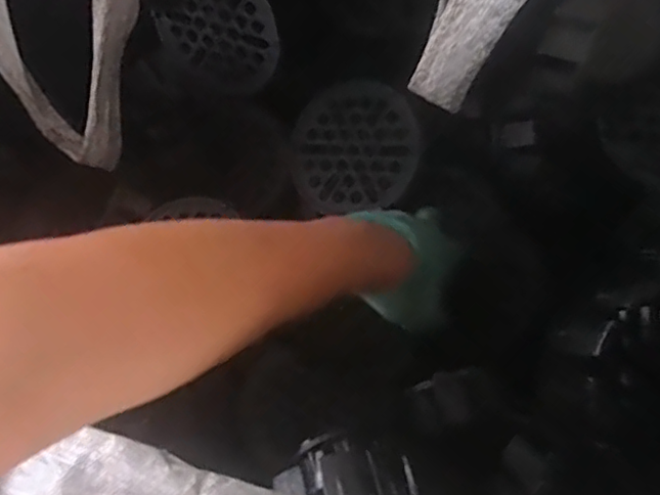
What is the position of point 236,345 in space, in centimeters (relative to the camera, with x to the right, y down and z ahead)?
(-5.3, 5.5, 34.9)

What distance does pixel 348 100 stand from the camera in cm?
61.0

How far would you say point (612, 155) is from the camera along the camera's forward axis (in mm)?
501

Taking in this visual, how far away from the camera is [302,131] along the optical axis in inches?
24.64

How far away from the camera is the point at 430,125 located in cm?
56.6

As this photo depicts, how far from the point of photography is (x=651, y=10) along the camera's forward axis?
466mm

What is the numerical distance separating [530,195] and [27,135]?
0.66 m

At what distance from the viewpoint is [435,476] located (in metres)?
0.52

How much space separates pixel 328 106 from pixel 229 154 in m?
0.16

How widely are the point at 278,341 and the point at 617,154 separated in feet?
1.15

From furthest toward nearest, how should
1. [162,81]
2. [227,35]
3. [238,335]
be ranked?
[162,81]
[227,35]
[238,335]

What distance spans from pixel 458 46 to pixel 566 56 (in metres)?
0.24

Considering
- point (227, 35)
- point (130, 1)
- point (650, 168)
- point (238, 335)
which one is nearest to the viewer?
point (238, 335)

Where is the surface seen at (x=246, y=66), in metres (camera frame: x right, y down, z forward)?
(-0.084, -0.181, 0.616)

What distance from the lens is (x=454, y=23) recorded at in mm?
298

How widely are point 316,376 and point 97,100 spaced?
0.33m

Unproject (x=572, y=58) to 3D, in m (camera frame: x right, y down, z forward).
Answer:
(0.197, -0.153, 0.500)

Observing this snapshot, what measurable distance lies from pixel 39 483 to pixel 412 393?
0.964 ft

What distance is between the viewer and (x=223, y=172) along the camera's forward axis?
0.73 m

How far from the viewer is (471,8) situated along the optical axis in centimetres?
28.4

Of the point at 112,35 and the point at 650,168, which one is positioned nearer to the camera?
the point at 650,168

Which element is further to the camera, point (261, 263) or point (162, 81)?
point (162, 81)
